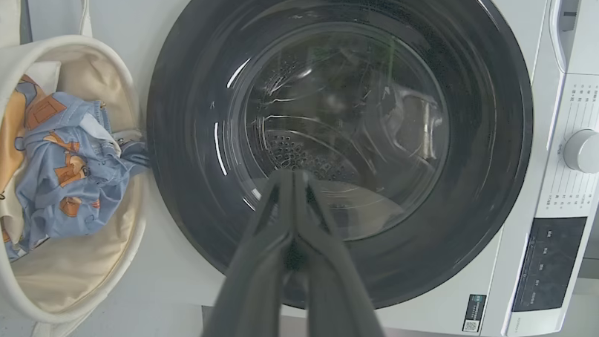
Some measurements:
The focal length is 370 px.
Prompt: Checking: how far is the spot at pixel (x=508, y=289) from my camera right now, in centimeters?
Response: Depth: 55 centimeters.

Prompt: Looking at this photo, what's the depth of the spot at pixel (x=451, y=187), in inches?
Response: 19 inches or so.

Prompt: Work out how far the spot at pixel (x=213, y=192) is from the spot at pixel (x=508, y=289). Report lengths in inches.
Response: Roughly 18 inches.

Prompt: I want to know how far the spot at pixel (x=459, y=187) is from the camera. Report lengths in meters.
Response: Roughly 0.48 meters from the viewpoint.

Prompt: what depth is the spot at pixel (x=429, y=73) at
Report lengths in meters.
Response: 0.46 meters, roughly.

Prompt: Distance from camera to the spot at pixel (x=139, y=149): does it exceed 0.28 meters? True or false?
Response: true

